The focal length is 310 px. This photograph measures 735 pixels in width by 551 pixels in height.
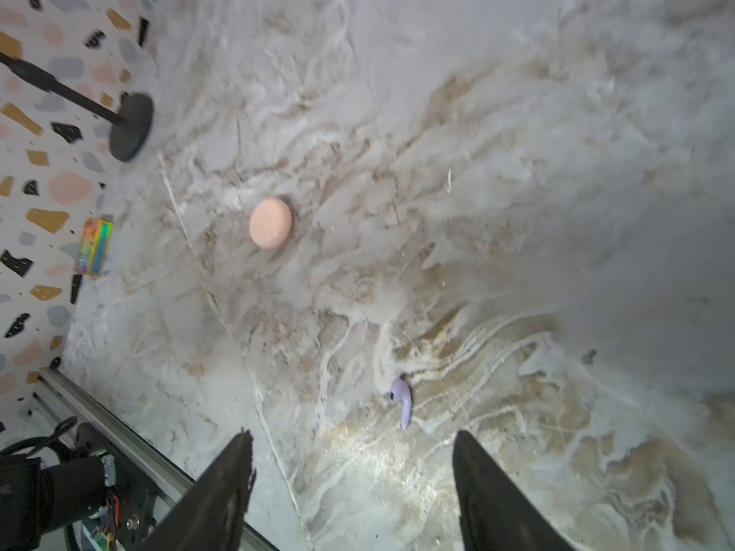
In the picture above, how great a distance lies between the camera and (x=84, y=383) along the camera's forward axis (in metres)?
0.46

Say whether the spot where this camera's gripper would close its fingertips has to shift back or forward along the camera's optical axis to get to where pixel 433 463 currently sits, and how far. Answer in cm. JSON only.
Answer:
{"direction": "forward", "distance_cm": 12.6}

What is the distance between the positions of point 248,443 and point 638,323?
0.21m

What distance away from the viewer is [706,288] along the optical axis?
0.574 feet

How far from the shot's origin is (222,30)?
1.453 feet

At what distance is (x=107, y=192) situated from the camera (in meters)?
0.53

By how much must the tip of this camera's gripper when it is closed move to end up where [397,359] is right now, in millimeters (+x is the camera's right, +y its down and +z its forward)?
(29, 12, 149)

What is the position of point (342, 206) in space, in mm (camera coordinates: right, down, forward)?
(-25, -61, 292)

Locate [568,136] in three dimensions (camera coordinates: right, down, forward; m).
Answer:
(0.136, -0.089, 0.216)

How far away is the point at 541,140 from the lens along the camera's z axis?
8.79 inches

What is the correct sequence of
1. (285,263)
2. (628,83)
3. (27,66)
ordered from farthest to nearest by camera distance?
(27,66) → (285,263) → (628,83)

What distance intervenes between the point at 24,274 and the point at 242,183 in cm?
47.9

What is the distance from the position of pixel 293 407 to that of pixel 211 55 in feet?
1.58

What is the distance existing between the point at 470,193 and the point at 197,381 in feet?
1.10

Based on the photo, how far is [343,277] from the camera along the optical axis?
278mm

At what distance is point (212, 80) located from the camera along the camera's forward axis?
432mm

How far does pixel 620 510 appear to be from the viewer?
0.17 metres

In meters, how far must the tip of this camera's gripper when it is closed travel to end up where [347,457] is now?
0.18

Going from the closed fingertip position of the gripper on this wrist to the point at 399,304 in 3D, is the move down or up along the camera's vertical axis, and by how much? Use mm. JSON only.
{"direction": "up", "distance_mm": 28}

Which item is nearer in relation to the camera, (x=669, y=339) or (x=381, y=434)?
(x=669, y=339)

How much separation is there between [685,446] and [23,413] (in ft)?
2.87

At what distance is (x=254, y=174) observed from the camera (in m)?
0.36

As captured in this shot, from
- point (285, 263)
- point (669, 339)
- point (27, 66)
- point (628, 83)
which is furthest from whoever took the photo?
point (27, 66)

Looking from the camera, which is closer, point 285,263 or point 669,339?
point 669,339

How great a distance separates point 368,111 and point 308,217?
0.366 ft

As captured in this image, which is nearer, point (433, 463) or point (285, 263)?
point (433, 463)

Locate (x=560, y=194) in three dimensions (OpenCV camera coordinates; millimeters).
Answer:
(128, -51, 213)
